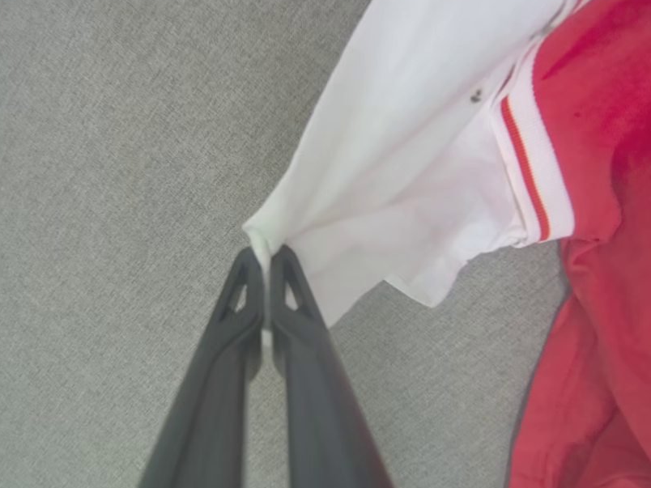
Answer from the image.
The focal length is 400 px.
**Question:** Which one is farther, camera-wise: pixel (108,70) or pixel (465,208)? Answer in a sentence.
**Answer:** In terms of distance to the camera, between pixel (108,70) and pixel (465,208) the larger belongs to pixel (108,70).

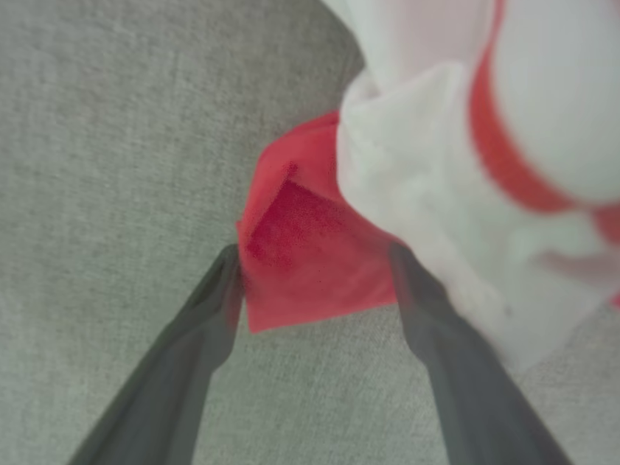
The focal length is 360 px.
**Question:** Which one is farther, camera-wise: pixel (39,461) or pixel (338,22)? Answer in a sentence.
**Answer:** In terms of distance to the camera, between pixel (39,461) and pixel (338,22) the larger belongs to pixel (39,461).

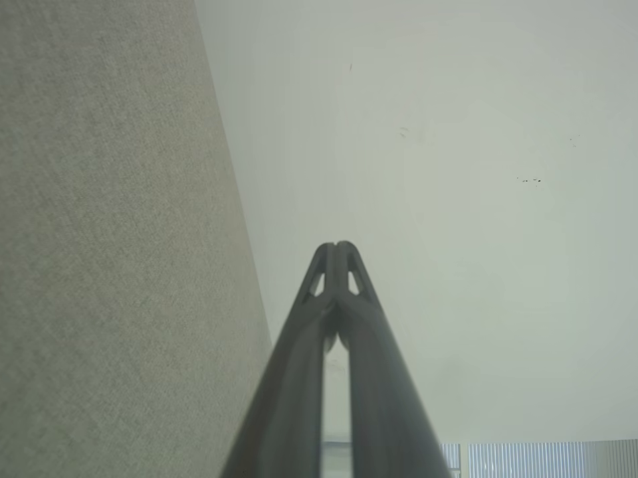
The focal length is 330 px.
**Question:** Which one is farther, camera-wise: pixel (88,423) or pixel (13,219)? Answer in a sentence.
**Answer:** In terms of distance to the camera, between pixel (88,423) and pixel (13,219) the larger belongs to pixel (88,423).

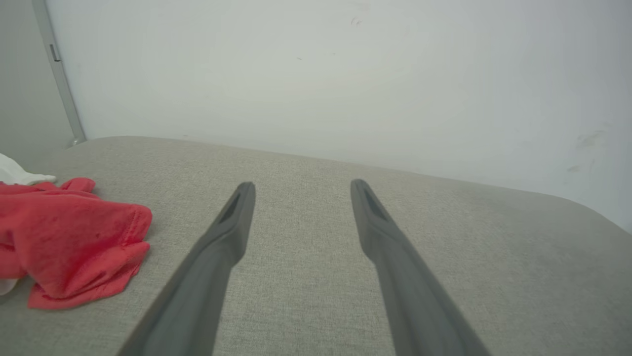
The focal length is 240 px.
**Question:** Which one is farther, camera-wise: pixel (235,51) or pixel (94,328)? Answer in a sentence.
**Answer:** In terms of distance to the camera, between pixel (235,51) and pixel (94,328) the larger belongs to pixel (235,51).

